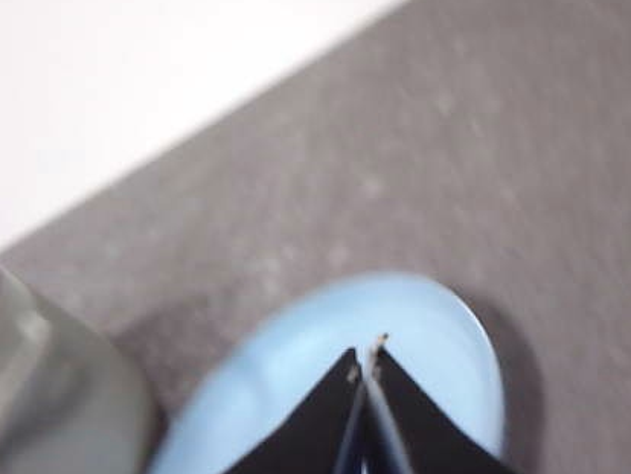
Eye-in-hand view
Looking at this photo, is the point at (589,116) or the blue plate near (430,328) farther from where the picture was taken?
Depth comparison of the point at (589,116) and the blue plate near (430,328): the farther is the point at (589,116).

